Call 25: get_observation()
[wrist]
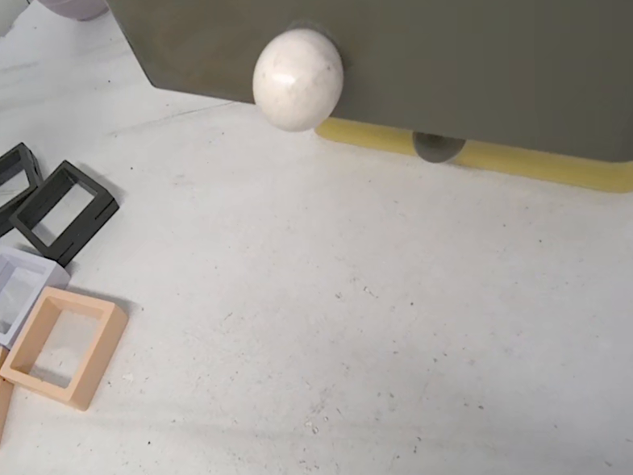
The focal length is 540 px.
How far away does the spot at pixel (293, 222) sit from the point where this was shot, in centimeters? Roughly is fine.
~38 cm
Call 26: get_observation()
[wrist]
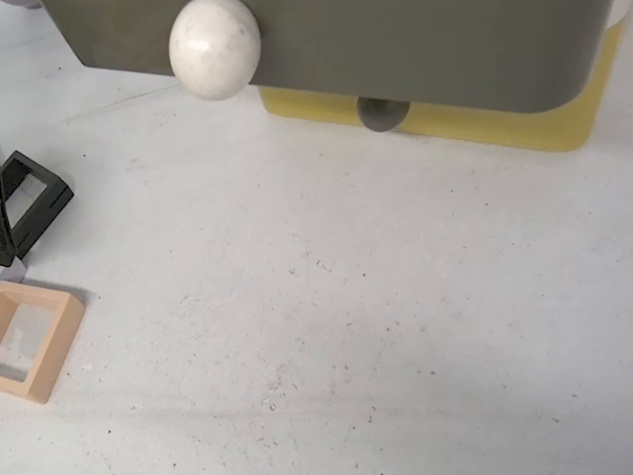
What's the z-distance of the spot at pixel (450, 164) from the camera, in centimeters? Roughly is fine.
~35 cm
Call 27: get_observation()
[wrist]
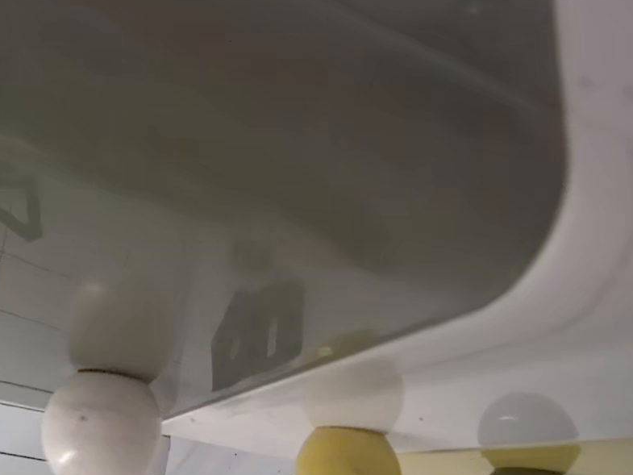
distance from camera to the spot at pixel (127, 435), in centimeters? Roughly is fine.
~11 cm
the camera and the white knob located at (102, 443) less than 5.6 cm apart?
no
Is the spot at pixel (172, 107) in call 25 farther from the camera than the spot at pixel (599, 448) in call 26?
yes
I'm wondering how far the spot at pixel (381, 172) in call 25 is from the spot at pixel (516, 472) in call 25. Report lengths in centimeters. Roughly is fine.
~19 cm
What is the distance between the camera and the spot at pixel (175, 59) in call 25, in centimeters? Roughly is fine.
~22 cm
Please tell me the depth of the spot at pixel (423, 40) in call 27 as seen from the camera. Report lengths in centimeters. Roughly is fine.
~5 cm
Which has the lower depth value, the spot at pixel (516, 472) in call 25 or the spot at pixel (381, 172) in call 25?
the spot at pixel (516, 472) in call 25
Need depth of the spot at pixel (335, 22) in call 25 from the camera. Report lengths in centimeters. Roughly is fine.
~18 cm
